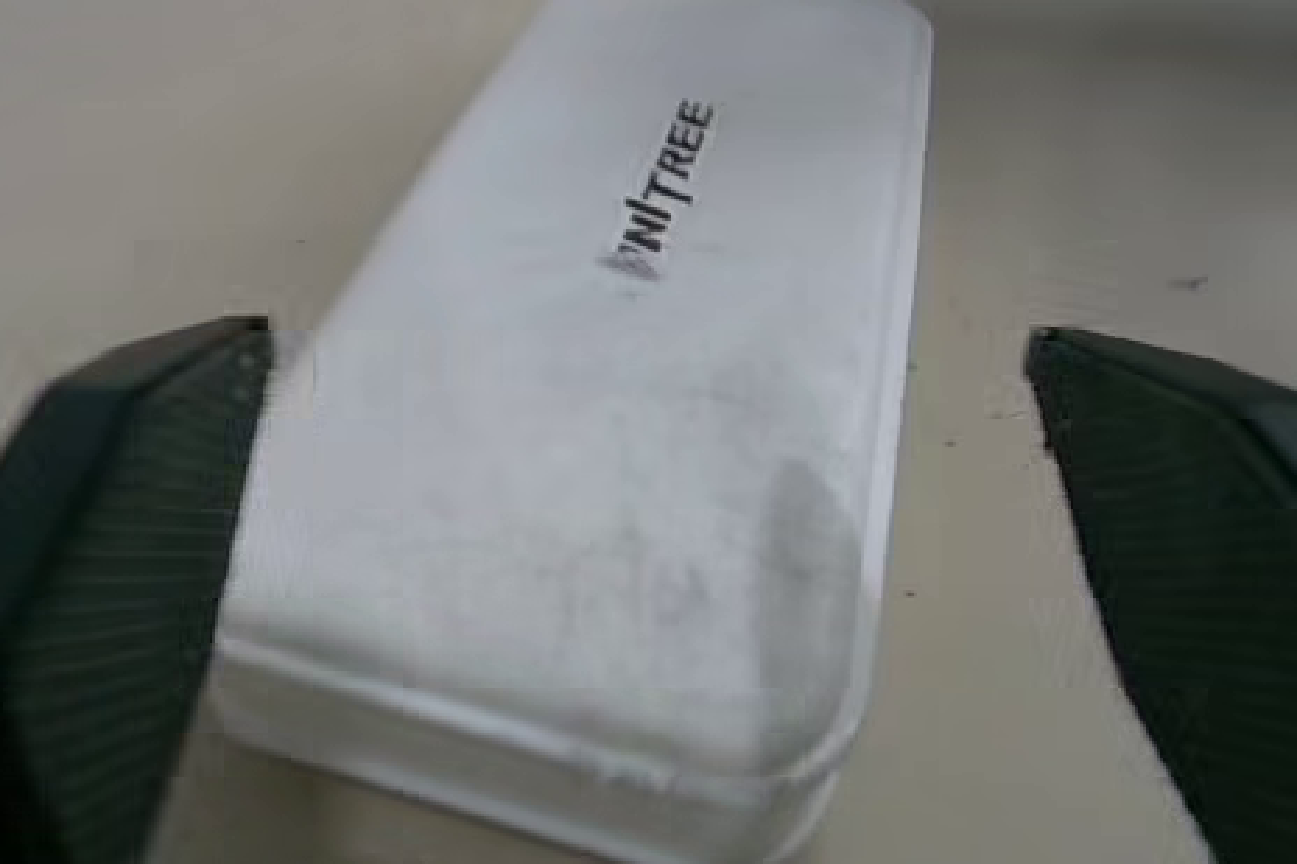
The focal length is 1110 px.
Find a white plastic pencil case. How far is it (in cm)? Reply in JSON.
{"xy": [554, 591], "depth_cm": 11.9}
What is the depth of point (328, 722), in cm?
11.9
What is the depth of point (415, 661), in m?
0.114
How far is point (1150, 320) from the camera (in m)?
0.189
